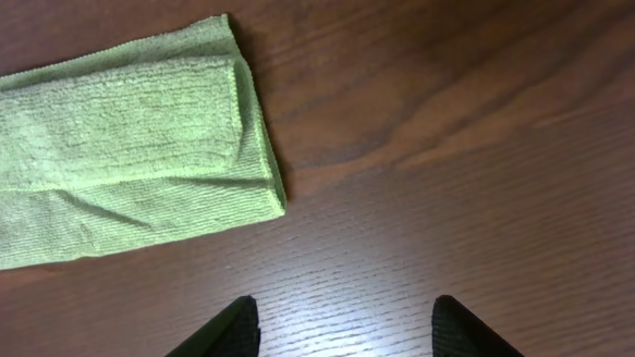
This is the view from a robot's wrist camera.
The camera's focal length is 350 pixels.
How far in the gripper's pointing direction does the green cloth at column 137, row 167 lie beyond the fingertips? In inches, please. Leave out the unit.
5
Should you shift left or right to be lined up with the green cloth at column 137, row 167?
left
